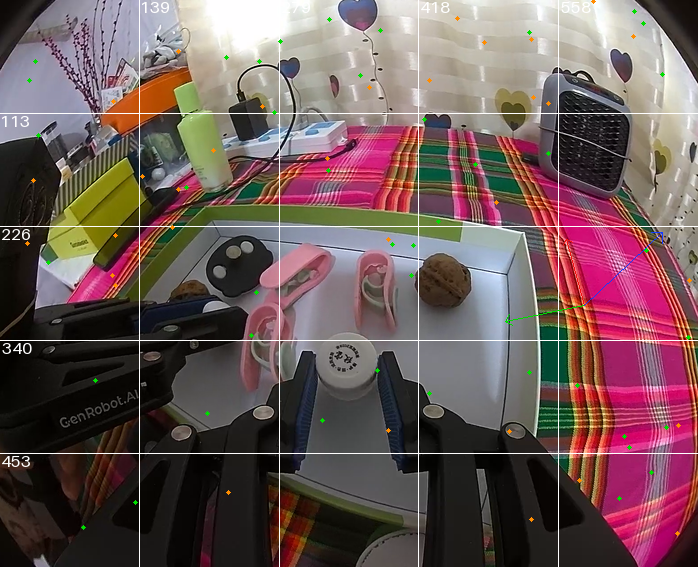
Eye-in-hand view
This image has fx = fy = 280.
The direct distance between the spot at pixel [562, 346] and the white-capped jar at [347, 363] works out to 4.8 in.
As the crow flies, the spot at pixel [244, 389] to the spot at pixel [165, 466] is 3.2 in.
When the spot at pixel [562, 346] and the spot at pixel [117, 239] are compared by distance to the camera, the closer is the spot at pixel [562, 346].
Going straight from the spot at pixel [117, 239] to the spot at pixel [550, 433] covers 18.6 in.
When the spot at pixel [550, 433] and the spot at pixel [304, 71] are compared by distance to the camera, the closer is the spot at pixel [550, 433].
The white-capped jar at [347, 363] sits 4.4 in from the camera.
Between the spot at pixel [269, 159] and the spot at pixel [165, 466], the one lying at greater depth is the spot at pixel [269, 159].
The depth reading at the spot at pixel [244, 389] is 5.2 in.
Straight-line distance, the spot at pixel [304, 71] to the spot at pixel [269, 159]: 10.0 in.
